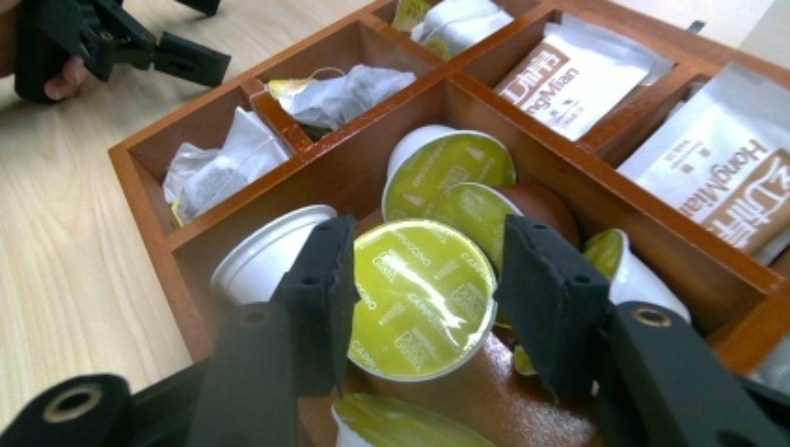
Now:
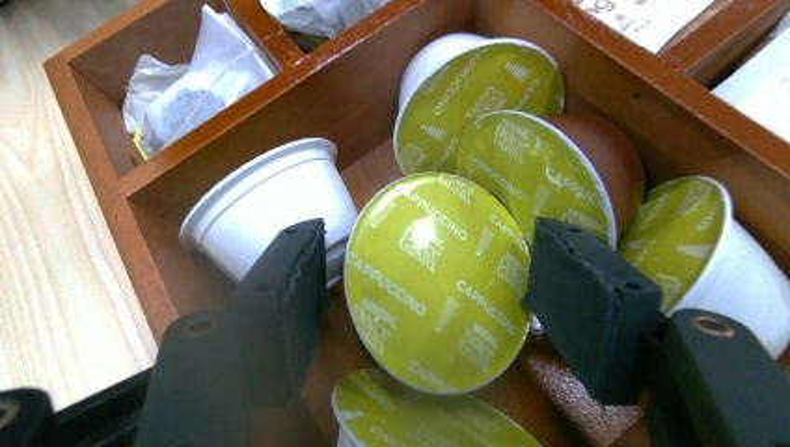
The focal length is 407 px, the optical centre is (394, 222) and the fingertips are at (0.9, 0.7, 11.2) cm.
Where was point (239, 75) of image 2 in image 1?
[260, 158]
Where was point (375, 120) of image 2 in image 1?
[368, 191]
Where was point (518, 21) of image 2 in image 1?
[476, 117]
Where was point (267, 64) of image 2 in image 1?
[283, 149]
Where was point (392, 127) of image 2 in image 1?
[380, 196]
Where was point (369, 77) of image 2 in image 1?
[363, 159]
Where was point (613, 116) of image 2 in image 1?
[550, 185]
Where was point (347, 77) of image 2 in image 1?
[346, 159]
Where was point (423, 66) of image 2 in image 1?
[405, 150]
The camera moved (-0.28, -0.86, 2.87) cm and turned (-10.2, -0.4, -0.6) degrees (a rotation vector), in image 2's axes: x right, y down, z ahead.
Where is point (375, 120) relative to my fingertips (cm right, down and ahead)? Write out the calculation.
Same point in image 1: (368, 191)
Lens distortion: small
Corrected for the turn = (368, 191) rotated by (10.2, 0.4, 0.6) degrees = (371, 116)
Parallax in x = 371 − 375 = -4 px, too small to triangulate
Depth ≈ 14.4 cm
Right of the camera = (x − centre x) × depth ÷ focal length = (375 − 394) × 14.4 ÷ 407 = -0.7 cm
Down from the camera = (y − centre y) × depth ÷ focal length = (120 − 222) × 14.4 ÷ 407 = -3.6 cm
From the fingertips = (right, down, depth) − fingertips = (-0.7, -3.6, 14.4) − (0.9, 0.7, 11.2) = (-1.6, -4.3, 3.2) cm
Between the fingers? no
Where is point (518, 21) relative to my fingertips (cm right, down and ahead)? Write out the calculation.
Same point in image 1: (476, 117)
Lens distortion: small
Corrected for the turn = (476, 117) rotated by (10.2, 0.4, 0.6) degrees = (486, 36)
Parallax in x = 486 − 518 = -32 px
Pixels from centre = 486 − 394 = 92 px
Depth = (focal length × move right − pixels from centre × move ahead) ÷ parallax = (407 × (-0.28) − 92 × 2.87) ÷ (-32) = (-113.96 − 264.04) ÷ (-32) = -378 ÷ (-32) = 11.8 cm
Right of the camera = (x − centre x) × depth ÷ focal length = (518 − 394) × 11.8 ÷ 407 = 3.6 cm
Down from the camera = (y − centre y) × depth ÷ focal length = (21 − 222) × 11.8 ÷ 407 = -5.8 cm
From the fingertips = (right, down, depth) − fingertips = (3.6, -5.8, 11.8) − (0.9, 0.7, 11.2) = (2.7, -6.5, 0.6) cm
Between the fingers? no
